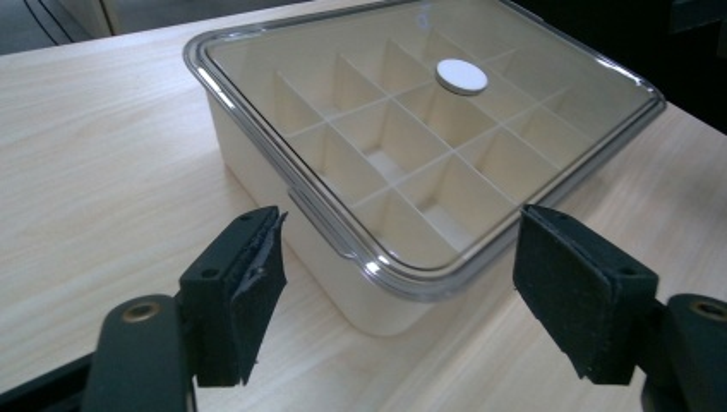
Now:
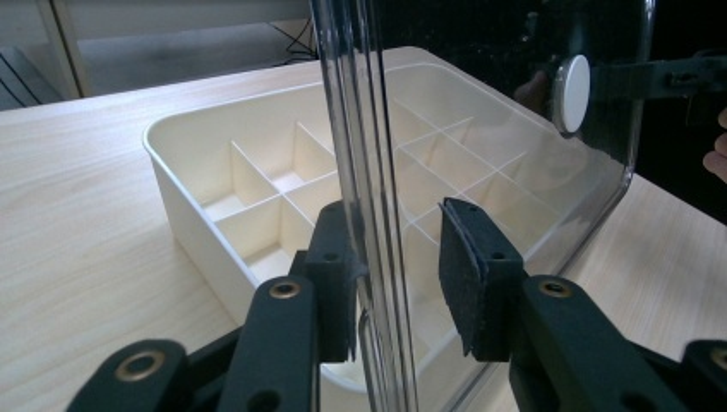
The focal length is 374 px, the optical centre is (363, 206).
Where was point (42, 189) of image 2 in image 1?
[103, 119]
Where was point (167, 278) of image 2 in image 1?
[222, 202]
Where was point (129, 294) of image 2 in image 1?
[190, 214]
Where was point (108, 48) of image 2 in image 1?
out of view
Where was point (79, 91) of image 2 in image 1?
[113, 36]
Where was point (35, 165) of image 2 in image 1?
[94, 97]
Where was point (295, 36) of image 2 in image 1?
out of view
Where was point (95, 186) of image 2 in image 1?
[149, 117]
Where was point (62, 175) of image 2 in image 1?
[119, 107]
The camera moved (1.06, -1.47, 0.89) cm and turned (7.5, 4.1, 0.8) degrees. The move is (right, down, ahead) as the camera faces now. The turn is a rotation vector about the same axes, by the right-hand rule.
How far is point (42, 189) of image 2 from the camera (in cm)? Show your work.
Same point in image 1: (103, 119)
Lens distortion: small
Corrected for the turn = (103, 119) rotated by (-7.5, -4.1, -0.8) degrees = (67, 170)
Disparity in x = 67 - 42 = 25 px
Pixels from centre = 67 - 363 = -296 px
Depth = (focal length · move right - pixels from centre · move ahead) / disparity = (374 · 1.06 - (-296) · 0.89) / 25 = (396.44 - (-263.44)) / 25 = 659.88 / 25 = 26.4 cm
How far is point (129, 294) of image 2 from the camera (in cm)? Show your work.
Same point in image 1: (190, 214)
Lens distortion: small
Corrected for the turn = (190, 214) rotated by (-7.5, -4.1, -0.8) degrees = (154, 267)
Disparity in y = 267 - 294 = -27 px
Pixels from centre = 267 - 206 = 61 px
Depth = (focal length · move down - pixels from centre · move ahead) / disparity = (374 · (-1.47) - 61 · 0.89) / (-27) = (-549.78 - 54.29) / (-27) = -604.07 / (-27) = 22.4 cm
